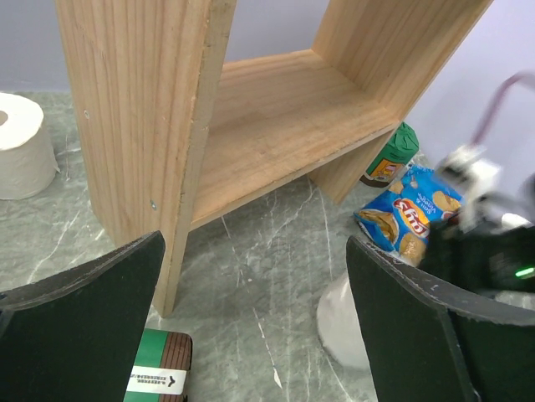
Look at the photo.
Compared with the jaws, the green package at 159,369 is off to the left.
